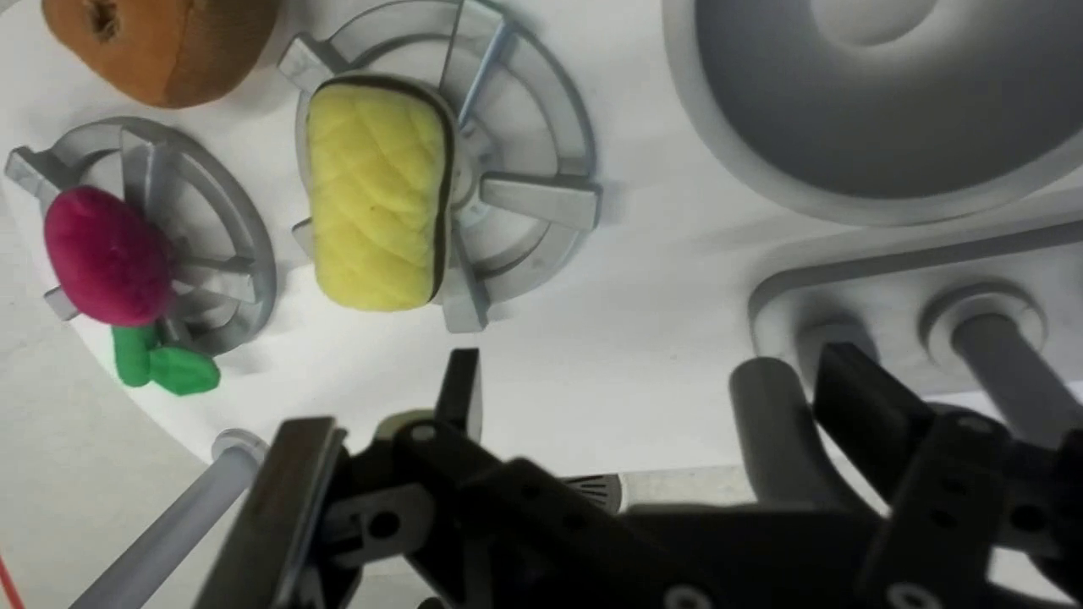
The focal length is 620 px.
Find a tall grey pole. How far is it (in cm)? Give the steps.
Pixel: (223, 485)
Endpoints: (158, 517), (193, 548)
Size in the image = √((193 − 158)² + (548 − 517)²) = 47 px
Real size ≈ 2.7 cm
Depth = focal length × real size / size in the image = 620 × 2.7 / 47 = 35.6 cm
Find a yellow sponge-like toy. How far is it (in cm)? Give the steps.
Pixel: (382, 132)
Endpoints: (380, 75), (380, 310)
Size in the image = 310 − 75 = 235 px
Real size ≈ 9.1 cm
Depth = focal length × real size / size in the image = 620 × 9.1 / 235 = 24.0 cm
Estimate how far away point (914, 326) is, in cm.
25.9
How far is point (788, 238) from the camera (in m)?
0.27
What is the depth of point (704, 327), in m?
0.30
